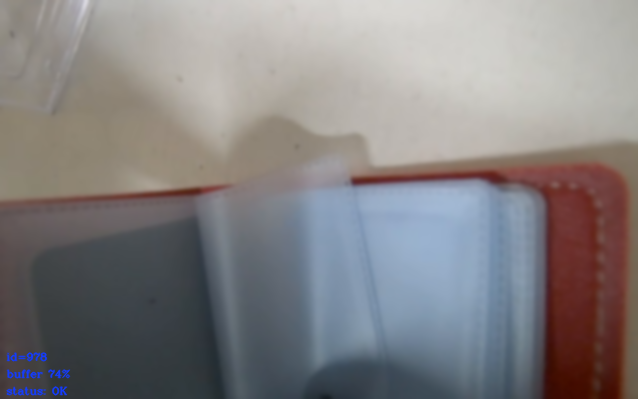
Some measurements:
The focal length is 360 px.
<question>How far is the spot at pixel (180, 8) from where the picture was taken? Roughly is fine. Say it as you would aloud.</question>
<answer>Eleven centimetres.</answer>
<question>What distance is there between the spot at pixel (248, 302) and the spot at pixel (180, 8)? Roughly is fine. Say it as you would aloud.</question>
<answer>Eight centimetres.</answer>
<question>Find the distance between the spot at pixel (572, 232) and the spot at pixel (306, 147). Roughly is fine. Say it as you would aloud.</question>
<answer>Six centimetres.</answer>
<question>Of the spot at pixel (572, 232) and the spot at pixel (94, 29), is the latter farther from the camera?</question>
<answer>Yes.</answer>
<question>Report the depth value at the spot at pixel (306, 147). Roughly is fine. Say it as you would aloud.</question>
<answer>Nine centimetres.</answer>
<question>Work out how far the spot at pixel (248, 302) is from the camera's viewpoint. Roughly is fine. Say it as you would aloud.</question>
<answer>Nine centimetres.</answer>
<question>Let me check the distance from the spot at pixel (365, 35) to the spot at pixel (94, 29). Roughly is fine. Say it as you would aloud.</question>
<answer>Eleven centimetres.</answer>
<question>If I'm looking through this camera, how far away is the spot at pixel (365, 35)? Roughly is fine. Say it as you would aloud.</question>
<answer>Eight centimetres.</answer>
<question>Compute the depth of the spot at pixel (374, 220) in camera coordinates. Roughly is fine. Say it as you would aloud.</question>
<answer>Eight centimetres.</answer>
